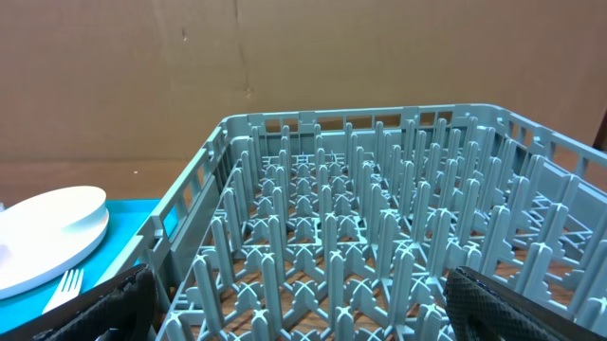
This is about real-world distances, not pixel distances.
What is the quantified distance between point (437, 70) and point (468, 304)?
1.787 feet

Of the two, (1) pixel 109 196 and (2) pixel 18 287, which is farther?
(1) pixel 109 196

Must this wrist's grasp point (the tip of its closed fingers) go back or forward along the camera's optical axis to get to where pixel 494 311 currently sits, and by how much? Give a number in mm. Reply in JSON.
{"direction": "back", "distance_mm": 22}

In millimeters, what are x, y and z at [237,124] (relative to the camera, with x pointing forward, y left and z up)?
(554, 113, 80)

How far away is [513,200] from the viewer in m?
0.395

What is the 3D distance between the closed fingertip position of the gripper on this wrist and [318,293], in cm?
21.7

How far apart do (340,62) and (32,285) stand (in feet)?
1.723

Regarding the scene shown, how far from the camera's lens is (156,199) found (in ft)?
1.667

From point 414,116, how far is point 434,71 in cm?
8.6

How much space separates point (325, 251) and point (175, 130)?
433mm

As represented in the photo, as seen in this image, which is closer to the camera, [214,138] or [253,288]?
[253,288]

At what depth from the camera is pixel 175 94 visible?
590 millimetres

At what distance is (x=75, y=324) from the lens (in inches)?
2.45

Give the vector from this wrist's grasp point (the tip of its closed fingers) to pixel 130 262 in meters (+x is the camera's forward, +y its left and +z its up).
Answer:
(0.136, 0.129, -0.036)

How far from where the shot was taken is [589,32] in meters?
0.506

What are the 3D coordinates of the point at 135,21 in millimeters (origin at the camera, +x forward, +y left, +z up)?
(539, 293, 262)

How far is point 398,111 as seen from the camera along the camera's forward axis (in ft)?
1.796

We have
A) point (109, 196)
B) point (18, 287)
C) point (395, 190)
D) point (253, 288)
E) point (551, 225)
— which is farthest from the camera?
point (109, 196)

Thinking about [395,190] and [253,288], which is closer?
[253,288]

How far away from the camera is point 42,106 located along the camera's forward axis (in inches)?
24.31

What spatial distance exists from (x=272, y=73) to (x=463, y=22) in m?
0.335

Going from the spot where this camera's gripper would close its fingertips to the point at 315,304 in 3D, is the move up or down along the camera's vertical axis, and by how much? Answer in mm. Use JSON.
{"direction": "down", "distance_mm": 90}

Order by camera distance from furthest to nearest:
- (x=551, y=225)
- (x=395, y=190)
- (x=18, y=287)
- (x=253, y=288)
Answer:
1. (x=395, y=190)
2. (x=551, y=225)
3. (x=18, y=287)
4. (x=253, y=288)

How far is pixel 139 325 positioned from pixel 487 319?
9.3cm

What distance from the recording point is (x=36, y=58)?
57.8cm

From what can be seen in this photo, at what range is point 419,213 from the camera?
34.1 cm

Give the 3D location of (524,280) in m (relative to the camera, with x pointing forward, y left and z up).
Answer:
(0.269, -0.197, -0.099)
